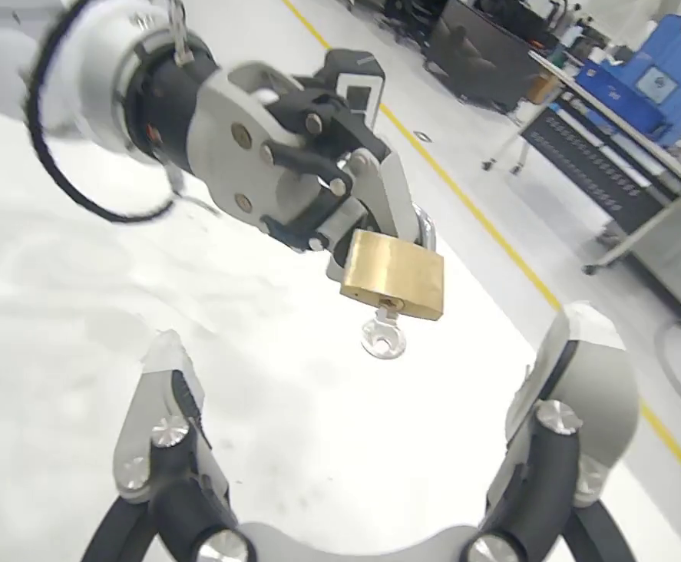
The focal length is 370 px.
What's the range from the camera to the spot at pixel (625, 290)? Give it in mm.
It's roughly 2550 millimetres from the lens.
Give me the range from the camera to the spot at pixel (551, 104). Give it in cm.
Its depth is about 258.4 centimetres.
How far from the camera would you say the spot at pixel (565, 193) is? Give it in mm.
Depth: 3389 millimetres.
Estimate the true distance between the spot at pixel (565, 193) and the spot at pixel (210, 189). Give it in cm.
About 393.2 centimetres, straight-line.
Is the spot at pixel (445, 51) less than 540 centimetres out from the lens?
Yes.
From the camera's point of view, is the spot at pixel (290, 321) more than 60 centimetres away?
No.
